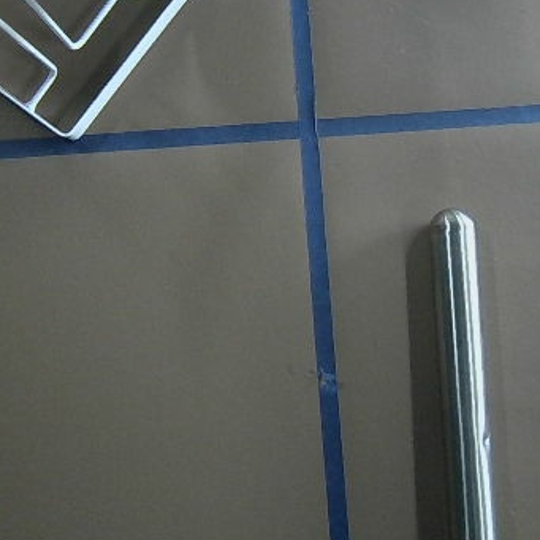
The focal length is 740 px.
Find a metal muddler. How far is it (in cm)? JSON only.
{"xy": [453, 230], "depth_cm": 37.9}
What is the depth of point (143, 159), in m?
0.387
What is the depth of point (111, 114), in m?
0.387
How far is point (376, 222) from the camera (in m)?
0.393
